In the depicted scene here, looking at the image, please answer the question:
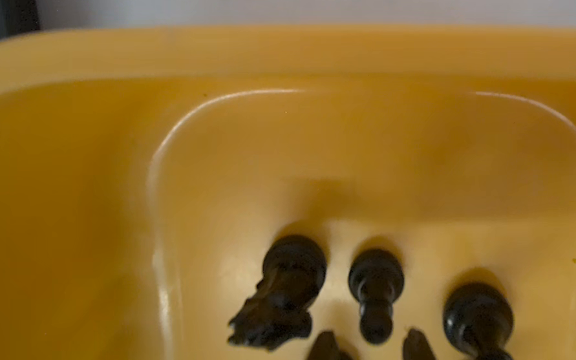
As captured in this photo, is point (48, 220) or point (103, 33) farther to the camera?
point (48, 220)

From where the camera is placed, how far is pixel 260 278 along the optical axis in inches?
5.34

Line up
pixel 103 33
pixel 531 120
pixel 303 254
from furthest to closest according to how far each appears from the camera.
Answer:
pixel 303 254 → pixel 531 120 → pixel 103 33

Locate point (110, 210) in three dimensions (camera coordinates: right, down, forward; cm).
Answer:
(-4.5, 0.6, 12.8)

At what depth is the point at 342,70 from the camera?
4.8 centimetres

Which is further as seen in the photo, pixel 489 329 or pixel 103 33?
pixel 489 329

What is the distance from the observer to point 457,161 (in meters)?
0.112

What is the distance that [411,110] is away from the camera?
0.109m

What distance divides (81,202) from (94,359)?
0.134ft

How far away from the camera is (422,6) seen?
103 millimetres

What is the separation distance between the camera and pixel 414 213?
0.119 meters

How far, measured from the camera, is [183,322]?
0.146 m

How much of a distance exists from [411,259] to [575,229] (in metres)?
0.046

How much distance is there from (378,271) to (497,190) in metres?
0.039

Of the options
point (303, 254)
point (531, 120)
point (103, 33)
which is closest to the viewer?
point (103, 33)

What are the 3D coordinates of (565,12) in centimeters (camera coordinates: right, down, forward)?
(7.0, -3.9, 9.6)

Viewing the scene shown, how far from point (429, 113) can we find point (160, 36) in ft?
0.250

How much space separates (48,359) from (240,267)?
0.151ft

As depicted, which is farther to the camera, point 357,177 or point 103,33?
point 357,177

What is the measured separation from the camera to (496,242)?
118 millimetres

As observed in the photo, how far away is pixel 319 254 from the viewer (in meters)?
0.126

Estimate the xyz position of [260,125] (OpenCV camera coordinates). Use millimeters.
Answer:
(-7, -14, 119)
